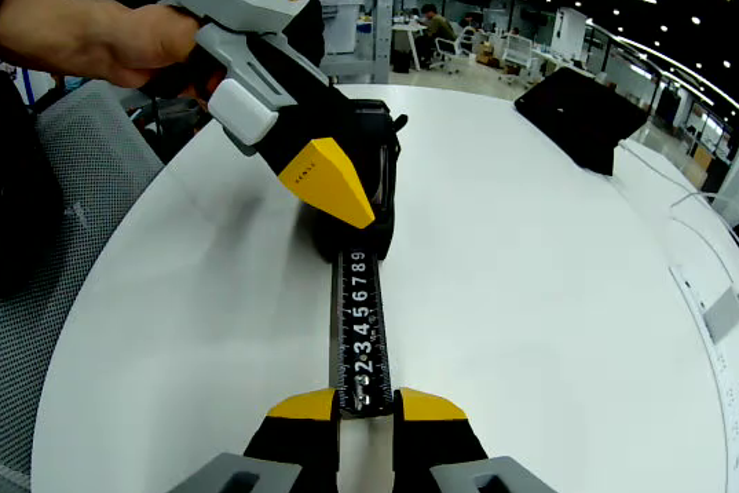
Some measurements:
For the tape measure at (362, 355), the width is 21 mm.
